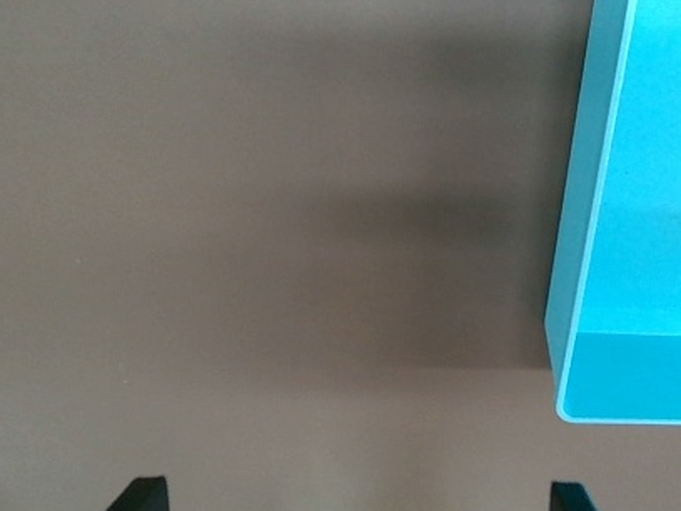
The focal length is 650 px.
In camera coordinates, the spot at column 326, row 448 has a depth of 58.7 cm.
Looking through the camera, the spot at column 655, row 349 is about 48.9 cm away.
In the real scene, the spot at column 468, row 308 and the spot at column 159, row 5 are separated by 30.9 cm, point to point.
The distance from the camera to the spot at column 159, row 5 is 43.3 cm.
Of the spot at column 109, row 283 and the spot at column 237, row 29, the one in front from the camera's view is the spot at column 237, row 29.
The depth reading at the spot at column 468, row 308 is 51.0 cm.
